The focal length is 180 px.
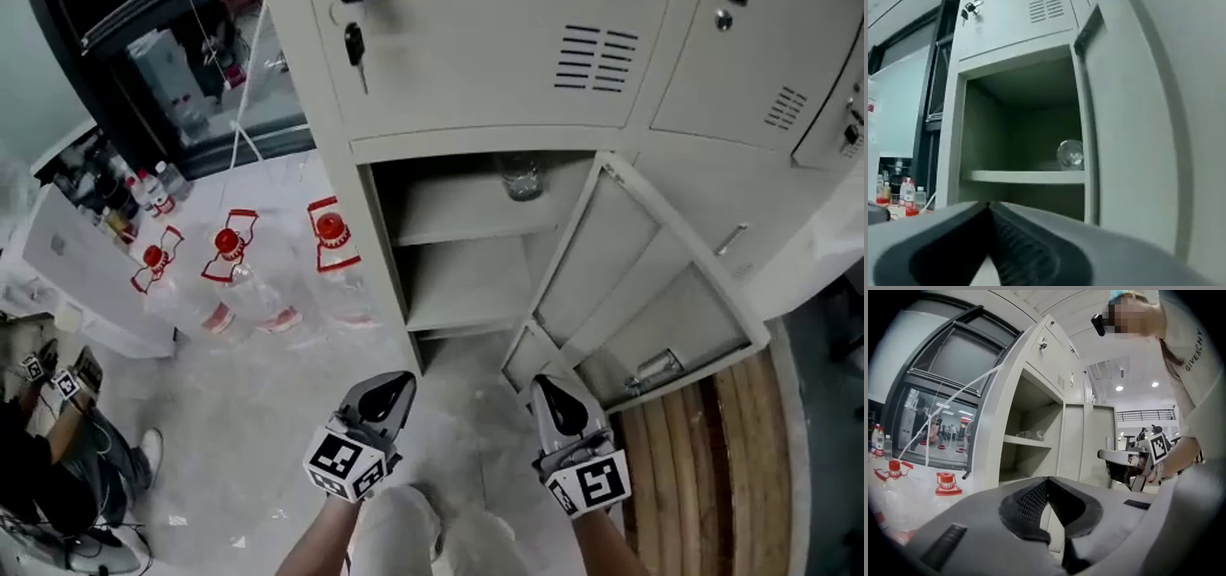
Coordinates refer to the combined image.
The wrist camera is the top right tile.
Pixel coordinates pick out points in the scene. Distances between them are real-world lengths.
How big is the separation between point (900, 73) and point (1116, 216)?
2381 mm

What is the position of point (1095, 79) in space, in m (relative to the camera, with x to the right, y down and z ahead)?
(0.074, -0.089, 0.260)

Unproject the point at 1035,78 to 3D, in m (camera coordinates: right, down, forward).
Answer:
(-0.024, -0.160, 0.432)

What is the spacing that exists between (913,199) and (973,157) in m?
1.013

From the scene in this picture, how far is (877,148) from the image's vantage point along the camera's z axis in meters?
0.911

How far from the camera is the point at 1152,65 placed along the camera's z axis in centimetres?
14.3

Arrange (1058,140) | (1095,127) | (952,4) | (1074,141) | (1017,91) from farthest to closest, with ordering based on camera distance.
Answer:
(952,4) → (1058,140) → (1017,91) → (1074,141) → (1095,127)

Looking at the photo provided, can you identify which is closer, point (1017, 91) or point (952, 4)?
point (1017, 91)

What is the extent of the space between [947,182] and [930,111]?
4.159ft

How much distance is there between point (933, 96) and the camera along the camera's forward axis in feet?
4.190

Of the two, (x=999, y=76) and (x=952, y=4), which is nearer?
(x=999, y=76)

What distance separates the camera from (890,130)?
144.2 centimetres

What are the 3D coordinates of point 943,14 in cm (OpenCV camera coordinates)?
(-104.7, -139.0, 138.9)

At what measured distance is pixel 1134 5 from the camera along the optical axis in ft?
0.476

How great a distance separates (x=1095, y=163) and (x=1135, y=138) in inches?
3.54

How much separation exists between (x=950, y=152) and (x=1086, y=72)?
0.932 ft

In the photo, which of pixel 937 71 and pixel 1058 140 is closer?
pixel 1058 140

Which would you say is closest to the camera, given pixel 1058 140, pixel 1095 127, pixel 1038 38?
pixel 1095 127

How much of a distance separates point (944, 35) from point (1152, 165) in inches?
78.37

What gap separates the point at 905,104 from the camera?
1.426m

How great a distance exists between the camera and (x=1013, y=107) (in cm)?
64.7

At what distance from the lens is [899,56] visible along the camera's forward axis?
168.5cm

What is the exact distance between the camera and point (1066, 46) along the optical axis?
0.962ft
